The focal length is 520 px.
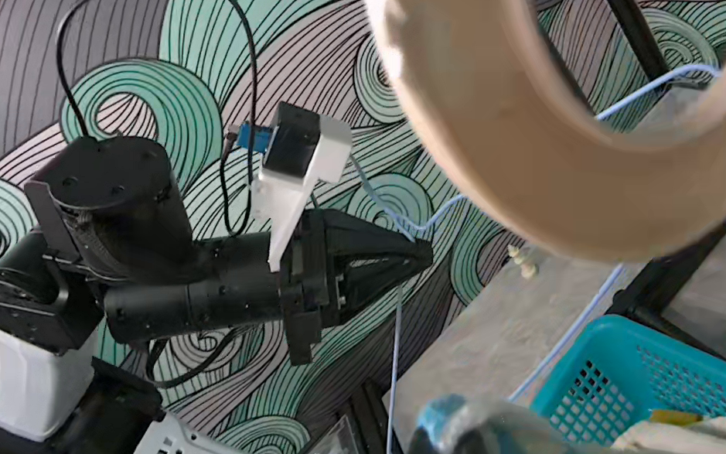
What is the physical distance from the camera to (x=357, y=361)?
35.85 inches

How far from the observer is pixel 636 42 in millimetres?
869

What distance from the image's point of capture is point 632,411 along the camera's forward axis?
1.812 feet

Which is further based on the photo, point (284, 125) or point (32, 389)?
point (32, 389)

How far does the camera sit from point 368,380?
92.4 cm

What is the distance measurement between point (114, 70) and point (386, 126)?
1.185 feet

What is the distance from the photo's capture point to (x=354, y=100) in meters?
0.762

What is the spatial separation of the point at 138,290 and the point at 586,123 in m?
0.326

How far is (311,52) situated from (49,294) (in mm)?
470

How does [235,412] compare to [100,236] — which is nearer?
[100,236]

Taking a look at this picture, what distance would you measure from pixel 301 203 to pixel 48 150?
502 mm

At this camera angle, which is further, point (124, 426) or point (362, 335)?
point (362, 335)

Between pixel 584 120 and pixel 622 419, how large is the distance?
1.920 feet

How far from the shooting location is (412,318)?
916 millimetres

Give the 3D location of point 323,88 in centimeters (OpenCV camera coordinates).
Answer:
(-5.2, -18.8, 74.6)

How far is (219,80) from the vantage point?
0.705 m

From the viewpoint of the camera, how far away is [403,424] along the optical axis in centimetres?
79.8

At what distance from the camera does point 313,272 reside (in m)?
0.334

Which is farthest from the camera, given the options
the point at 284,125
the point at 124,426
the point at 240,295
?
the point at 124,426

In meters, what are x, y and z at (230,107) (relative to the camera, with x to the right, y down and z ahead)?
(-0.172, -0.154, 0.722)

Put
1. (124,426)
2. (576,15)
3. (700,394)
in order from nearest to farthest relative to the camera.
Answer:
(700,394), (124,426), (576,15)

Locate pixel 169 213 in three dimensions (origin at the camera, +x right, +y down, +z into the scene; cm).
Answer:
(-10.7, -1.0, 31.7)

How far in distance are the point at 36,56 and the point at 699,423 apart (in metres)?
0.785
